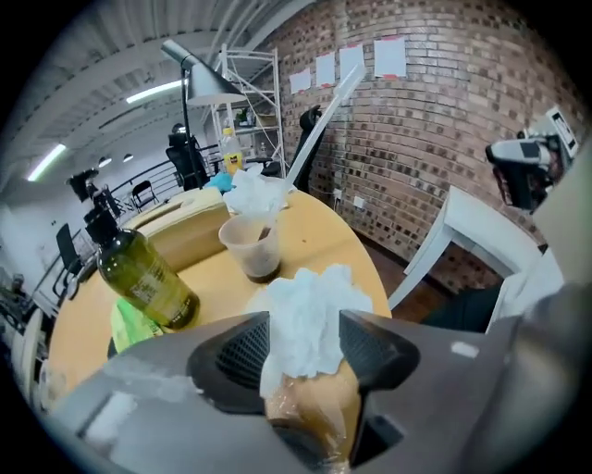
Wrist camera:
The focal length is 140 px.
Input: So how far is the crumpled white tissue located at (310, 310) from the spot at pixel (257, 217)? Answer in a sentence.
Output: A straight line from the crumpled white tissue located at (310, 310) to the spot at pixel (257, 217) would be 12.7 centimetres long.
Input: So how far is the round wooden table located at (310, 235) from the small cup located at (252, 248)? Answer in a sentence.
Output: A straight line from the round wooden table located at (310, 235) to the small cup located at (252, 248) would be 13.6 centimetres long.
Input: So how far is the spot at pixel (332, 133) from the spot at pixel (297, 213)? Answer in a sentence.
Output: A straight line from the spot at pixel (332, 133) to the spot at pixel (297, 213) would be 117.3 centimetres long.
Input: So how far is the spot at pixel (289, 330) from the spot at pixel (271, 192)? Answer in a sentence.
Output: A straight line from the spot at pixel (289, 330) to the spot at pixel (271, 192) would be 29.7 centimetres long.
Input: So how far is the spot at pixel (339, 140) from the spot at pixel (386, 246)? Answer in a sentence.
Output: A straight line from the spot at pixel (339, 140) to the spot at pixel (386, 246) would be 100.8 centimetres long.
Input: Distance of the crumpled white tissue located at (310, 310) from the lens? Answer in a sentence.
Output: The crumpled white tissue located at (310, 310) is at a depth of 13.7 centimetres.
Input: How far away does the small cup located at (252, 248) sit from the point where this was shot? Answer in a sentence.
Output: The camera sees the small cup located at (252, 248) at a depth of 13.8 centimetres.
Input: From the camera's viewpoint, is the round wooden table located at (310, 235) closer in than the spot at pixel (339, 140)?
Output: Yes
